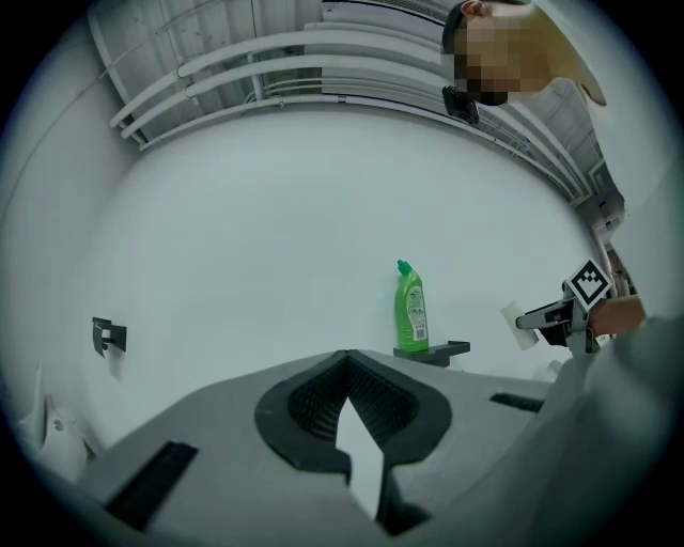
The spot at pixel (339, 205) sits 0.515 m from the camera.
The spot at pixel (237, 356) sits 0.342 m from the camera.
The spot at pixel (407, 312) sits 0.359 m from the camera.
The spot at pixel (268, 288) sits 0.407 m from the camera.
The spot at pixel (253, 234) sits 0.459 m from the camera.
